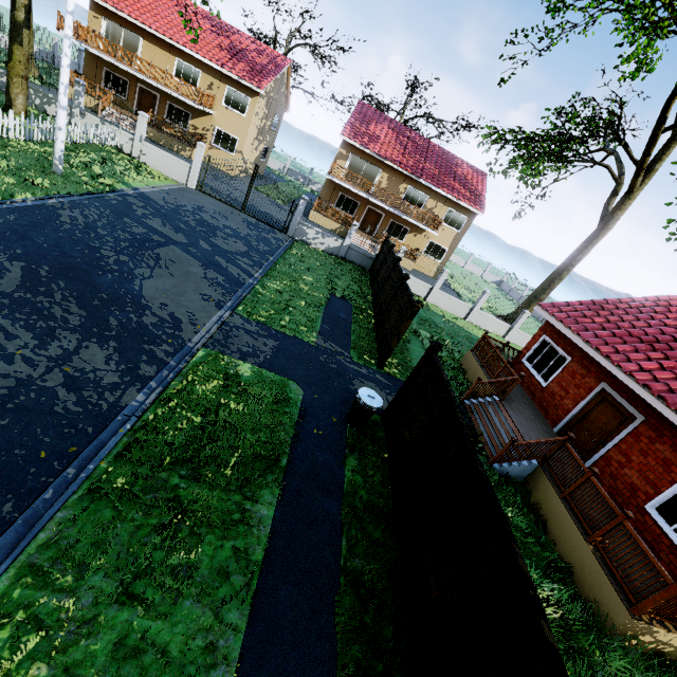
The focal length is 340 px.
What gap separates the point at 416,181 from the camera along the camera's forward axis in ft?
93.2

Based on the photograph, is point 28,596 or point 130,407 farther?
point 130,407

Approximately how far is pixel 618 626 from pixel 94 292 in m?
13.0

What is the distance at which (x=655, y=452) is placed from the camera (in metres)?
8.55

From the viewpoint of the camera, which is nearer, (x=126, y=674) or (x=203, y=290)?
(x=126, y=674)

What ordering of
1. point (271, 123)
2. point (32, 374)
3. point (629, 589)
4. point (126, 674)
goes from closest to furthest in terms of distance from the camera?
point (126, 674), point (32, 374), point (629, 589), point (271, 123)

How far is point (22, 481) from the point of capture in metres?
4.53

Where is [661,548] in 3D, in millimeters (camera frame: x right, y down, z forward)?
(7302, 4744, 7648)

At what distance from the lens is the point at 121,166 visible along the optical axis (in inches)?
669

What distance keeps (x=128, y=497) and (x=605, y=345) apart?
13.1 metres

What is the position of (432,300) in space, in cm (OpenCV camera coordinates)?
(622, -250, 2250)

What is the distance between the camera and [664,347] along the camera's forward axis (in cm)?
1024

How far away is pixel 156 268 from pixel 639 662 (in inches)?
566

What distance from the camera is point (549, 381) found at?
41.3ft

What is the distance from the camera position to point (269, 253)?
16.6 meters

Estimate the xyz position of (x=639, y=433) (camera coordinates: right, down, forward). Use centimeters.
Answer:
(806, 253, 906)

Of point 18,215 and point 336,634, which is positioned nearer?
point 336,634

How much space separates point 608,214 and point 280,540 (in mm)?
30094

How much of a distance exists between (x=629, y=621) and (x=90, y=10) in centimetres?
4138

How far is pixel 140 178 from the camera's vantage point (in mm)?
17234

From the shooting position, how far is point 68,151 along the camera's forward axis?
15172 mm

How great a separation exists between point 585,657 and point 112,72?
39.4 m

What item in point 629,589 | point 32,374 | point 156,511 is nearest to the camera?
point 156,511
